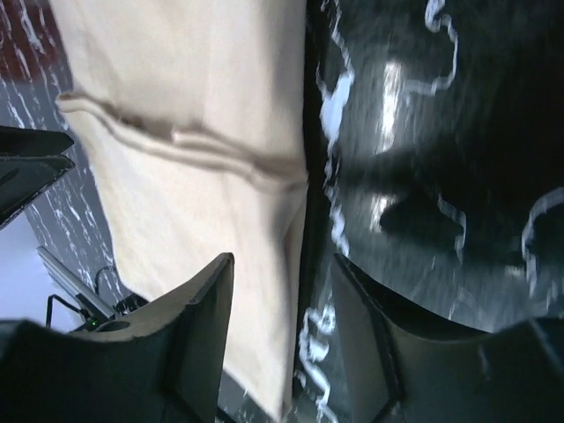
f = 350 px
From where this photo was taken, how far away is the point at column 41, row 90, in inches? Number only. 13.7
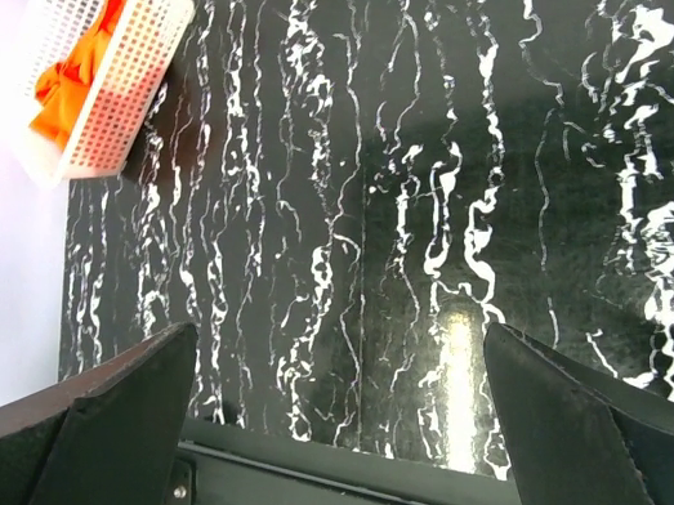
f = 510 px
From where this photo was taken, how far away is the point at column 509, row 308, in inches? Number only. 16.3
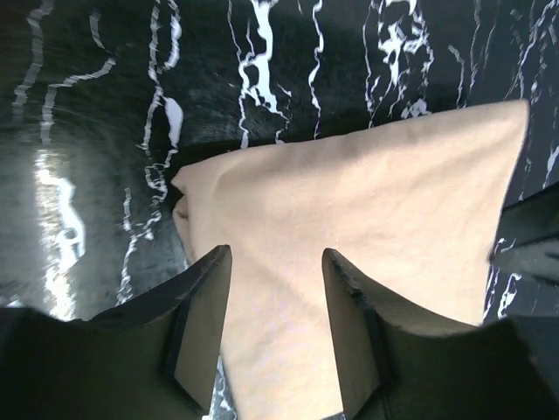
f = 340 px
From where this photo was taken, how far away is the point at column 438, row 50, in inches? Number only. 10.0
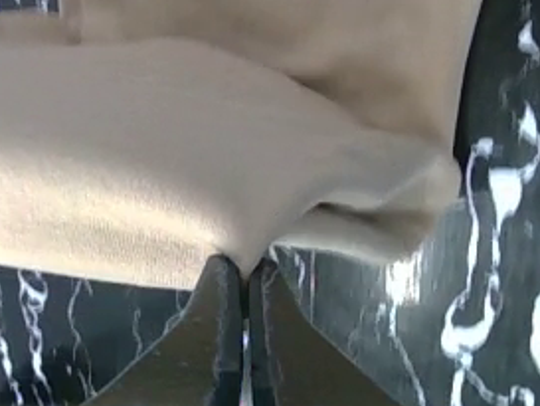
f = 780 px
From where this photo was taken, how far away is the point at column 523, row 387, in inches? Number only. 13.6
